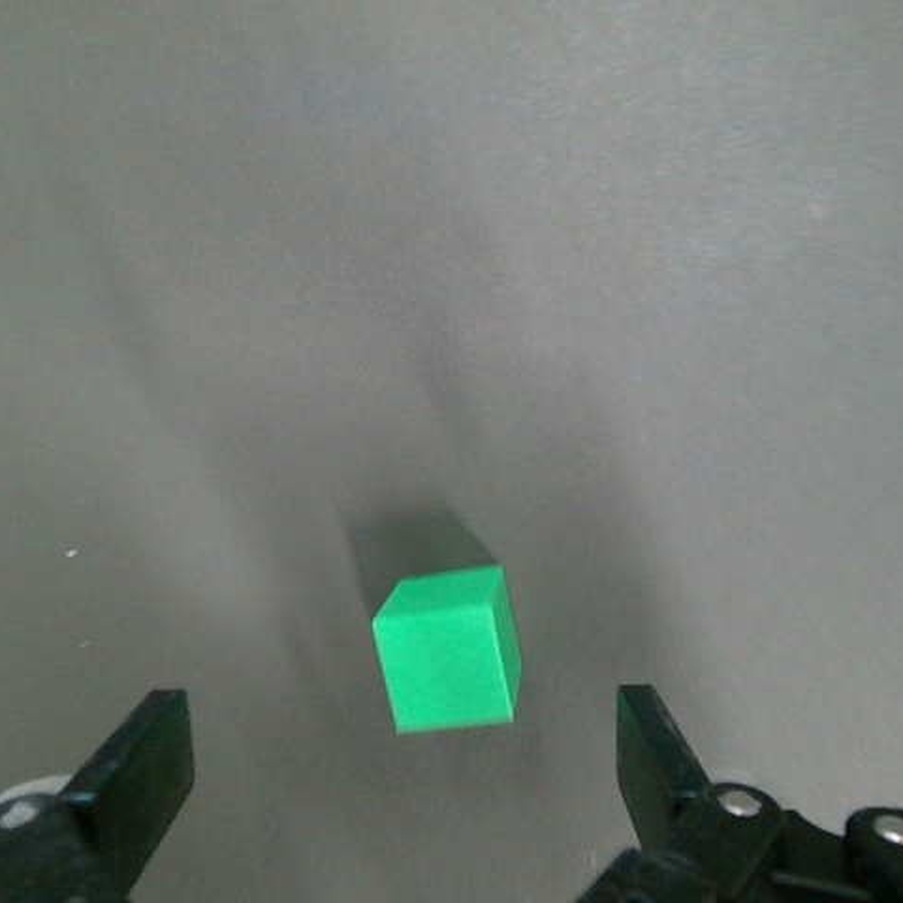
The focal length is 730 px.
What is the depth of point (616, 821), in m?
0.241
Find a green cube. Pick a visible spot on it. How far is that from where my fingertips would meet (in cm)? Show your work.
Where the fingertips would meet: at (405, 735), depth ≈ 16.4 cm
Green cube: at (443, 629), depth ≈ 20.1 cm
Ahead = object depth - fingertip depth = 20.1 - 16.4 = 3.7 cm
Right of the fingertips ≈ 0.8 cm
Down from the fingertips ≈ -1.5 cm
Straight-line distance = sqrt(ahead^2 + right^2 + down^2) = sqrt(3.7^2 + 0.8^2 + (-1.5)^2) = 4.1 cm
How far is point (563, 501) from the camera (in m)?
0.227
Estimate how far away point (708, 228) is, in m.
0.207
